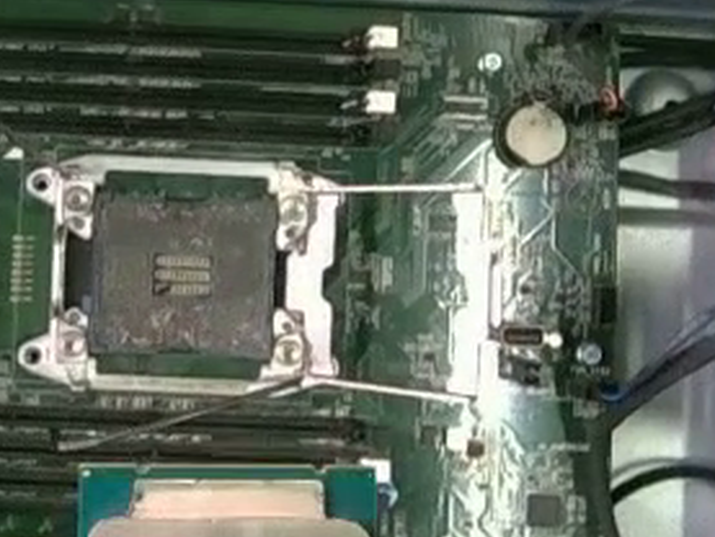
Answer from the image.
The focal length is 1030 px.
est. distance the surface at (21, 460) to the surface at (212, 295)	8.1 cm
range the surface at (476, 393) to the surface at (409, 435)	2.6 cm
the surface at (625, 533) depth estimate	37.6 cm
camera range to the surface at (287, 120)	33.5 cm
